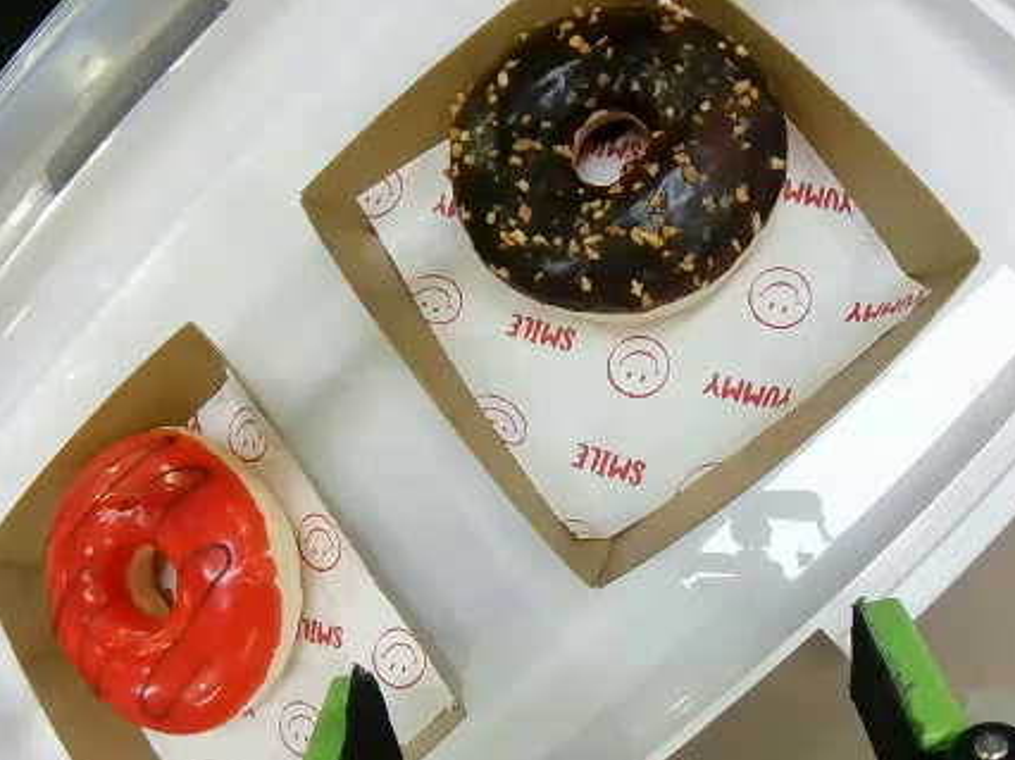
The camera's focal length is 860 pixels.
1. Would the chocolate donut located at (639, 241) have to shift right in the image to move horizontally toward the red donut located at (175, 556)?
no
2. Which direction word would guide someone correctly about where the red donut located at (175, 556) is relative to the chocolate donut located at (639, 241), left or right?
left
3. Suppose a haze effect is added that grows stronger toward the bottom of the picture; which of the chocolate donut located at (639, 241) or the red donut located at (175, 556) looks hazier?
the red donut
